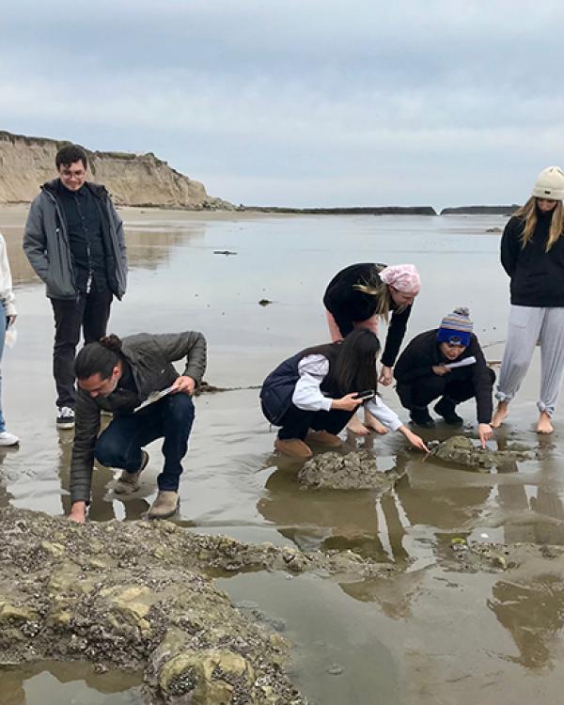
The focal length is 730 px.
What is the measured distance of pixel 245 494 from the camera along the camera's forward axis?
4086 mm

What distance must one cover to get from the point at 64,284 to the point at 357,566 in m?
3.15

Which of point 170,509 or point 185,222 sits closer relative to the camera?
point 170,509

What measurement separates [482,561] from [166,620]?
147 centimetres

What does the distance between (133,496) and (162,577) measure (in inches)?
57.5

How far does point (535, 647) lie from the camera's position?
254cm

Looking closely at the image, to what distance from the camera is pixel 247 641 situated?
2418mm

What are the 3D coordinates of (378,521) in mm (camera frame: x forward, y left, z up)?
(3725, -495, -866)

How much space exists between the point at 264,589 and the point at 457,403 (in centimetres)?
299

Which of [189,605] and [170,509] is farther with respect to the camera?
[170,509]

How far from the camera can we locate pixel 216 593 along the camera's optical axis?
108 inches

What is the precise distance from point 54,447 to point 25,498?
837 mm

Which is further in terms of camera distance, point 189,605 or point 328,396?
point 328,396

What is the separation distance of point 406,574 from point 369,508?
2.74 feet

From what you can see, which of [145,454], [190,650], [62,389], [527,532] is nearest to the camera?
[190,650]

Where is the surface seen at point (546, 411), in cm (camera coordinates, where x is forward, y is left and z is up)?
(525, -191, -43)

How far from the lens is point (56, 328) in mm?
5348

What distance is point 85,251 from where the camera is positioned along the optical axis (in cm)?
537

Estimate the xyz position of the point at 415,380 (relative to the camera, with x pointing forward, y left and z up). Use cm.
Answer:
(535, -99, -20)

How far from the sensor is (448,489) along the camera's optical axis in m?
4.14

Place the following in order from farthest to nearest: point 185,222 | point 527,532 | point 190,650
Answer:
point 185,222, point 527,532, point 190,650

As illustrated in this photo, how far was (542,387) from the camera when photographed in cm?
534

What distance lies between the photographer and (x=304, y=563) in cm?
313
